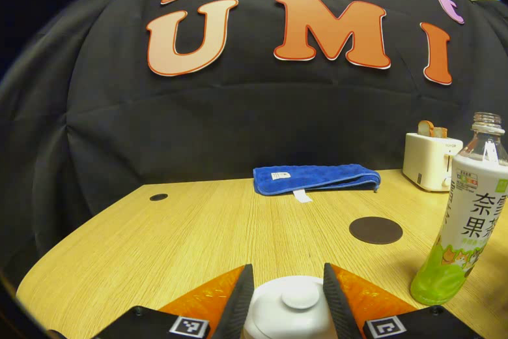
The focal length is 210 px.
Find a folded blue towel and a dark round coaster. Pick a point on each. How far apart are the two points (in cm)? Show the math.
Folded blue towel: pixel (315, 178), depth: about 58.6 cm
Dark round coaster: pixel (376, 231), depth: about 34.0 cm
Difference across the image: about 13.6 cm
Depth difference = 58.6 - 34.0 = 24.6 cm
Total distance = sqrt(difference across the image^2 + depth difference^2) = sqrt(13.6^2 + 24.6^2) = 28.1 cm
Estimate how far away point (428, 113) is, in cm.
52.1
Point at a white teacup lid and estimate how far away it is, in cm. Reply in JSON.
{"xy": [292, 315], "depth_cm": 11.0}
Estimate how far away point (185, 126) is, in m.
0.58
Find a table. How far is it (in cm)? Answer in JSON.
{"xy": [182, 236], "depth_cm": 34.2}
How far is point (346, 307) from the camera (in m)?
0.09
